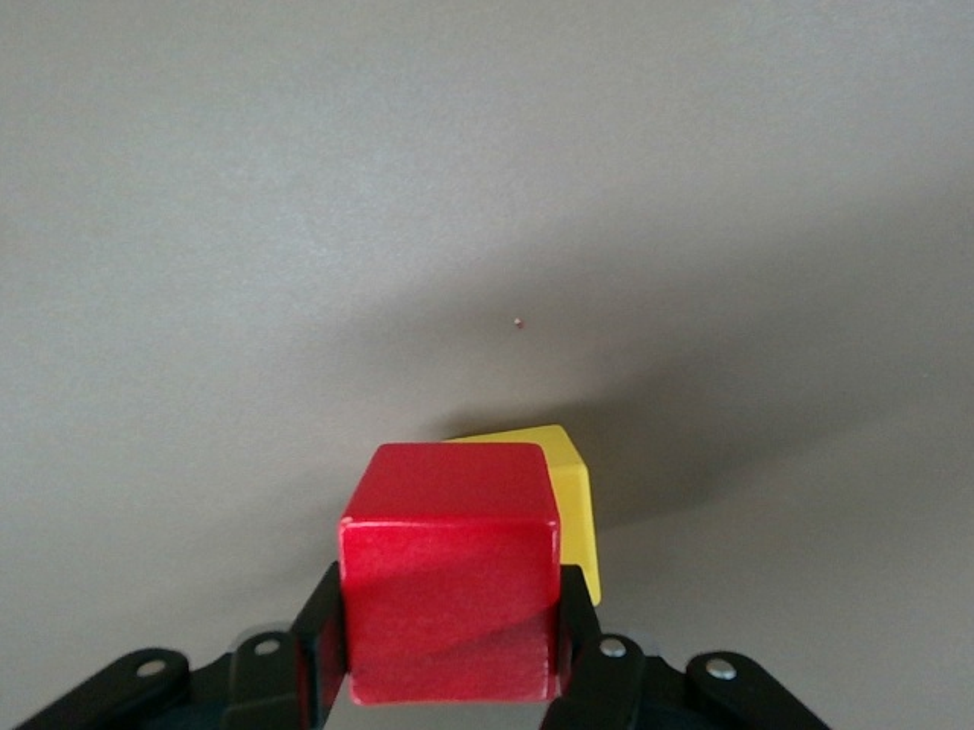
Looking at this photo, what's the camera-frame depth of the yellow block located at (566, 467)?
About 18.9 cm.
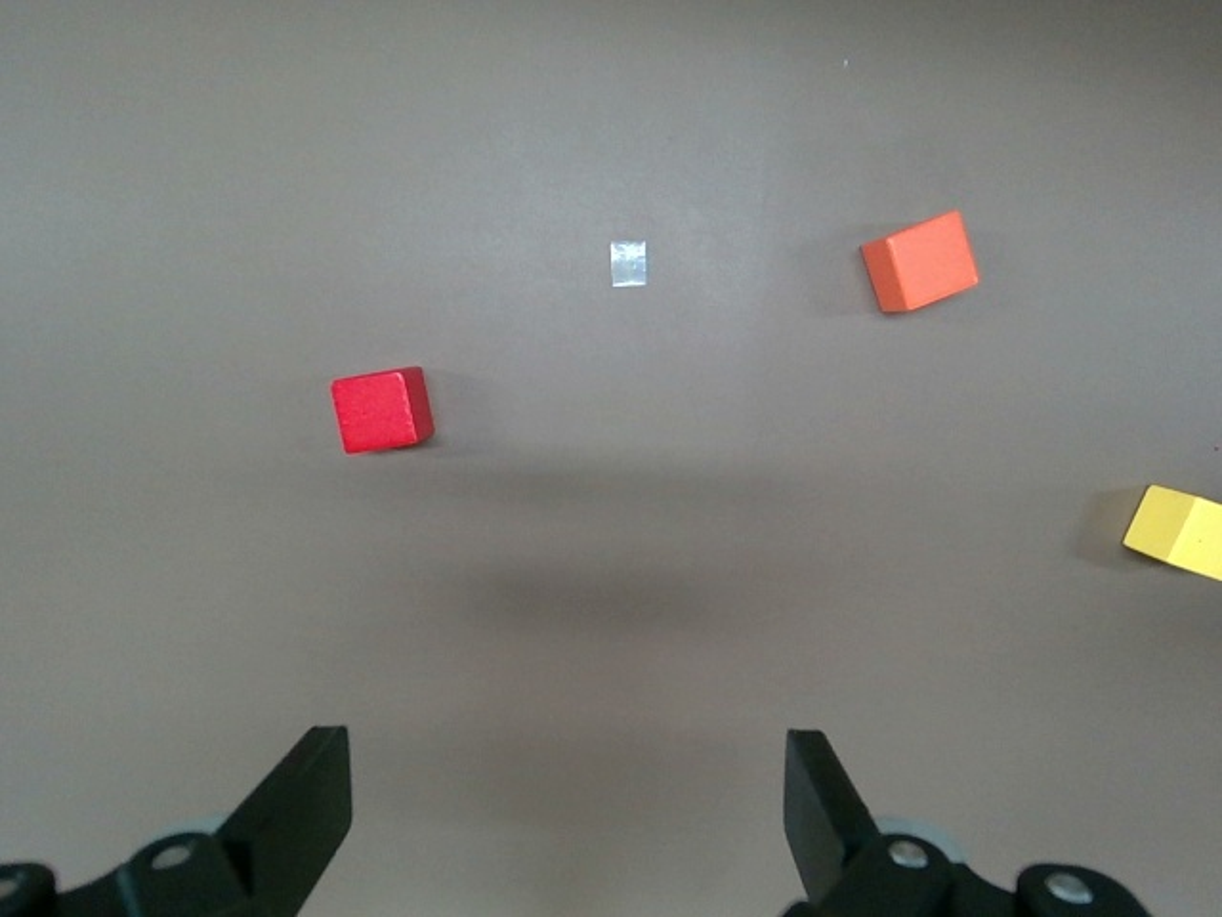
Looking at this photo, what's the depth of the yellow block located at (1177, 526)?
About 51.9 cm.
